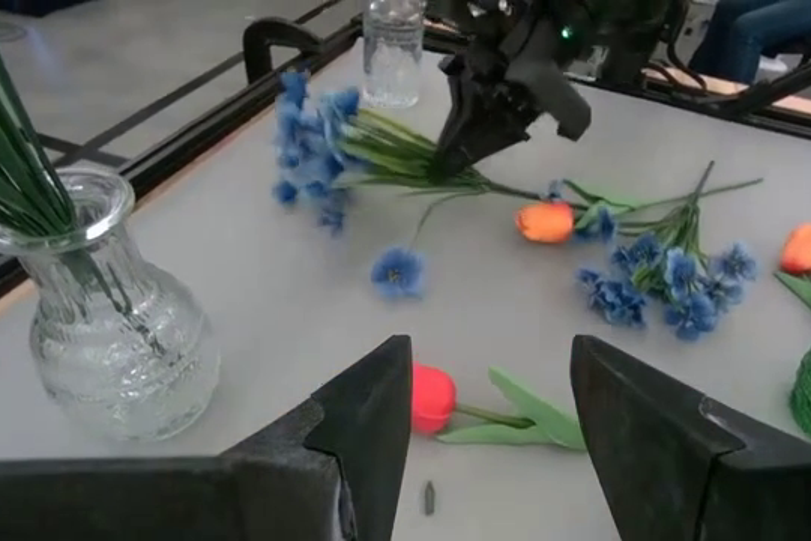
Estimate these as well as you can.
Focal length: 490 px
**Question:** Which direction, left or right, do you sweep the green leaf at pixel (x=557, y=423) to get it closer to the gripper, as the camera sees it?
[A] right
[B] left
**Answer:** [B] left

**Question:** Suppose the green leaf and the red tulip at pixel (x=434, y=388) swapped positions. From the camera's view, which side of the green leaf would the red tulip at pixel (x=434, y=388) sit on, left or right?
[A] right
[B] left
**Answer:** [A] right

